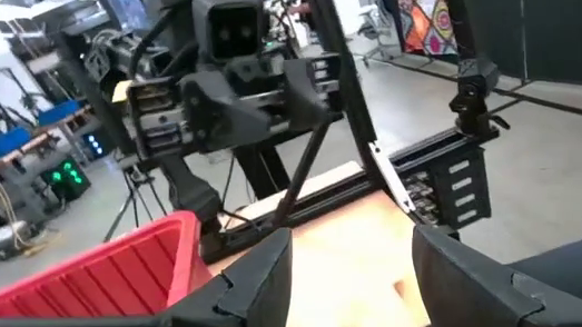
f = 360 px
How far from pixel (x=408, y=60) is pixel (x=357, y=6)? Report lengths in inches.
~52.0in
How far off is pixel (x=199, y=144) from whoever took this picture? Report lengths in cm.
~28.1cm
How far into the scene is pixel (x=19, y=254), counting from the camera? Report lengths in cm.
~367.2cm
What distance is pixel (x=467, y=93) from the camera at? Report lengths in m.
~0.705m
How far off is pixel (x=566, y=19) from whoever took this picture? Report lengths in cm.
~232.8cm
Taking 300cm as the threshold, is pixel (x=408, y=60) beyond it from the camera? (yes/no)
Yes
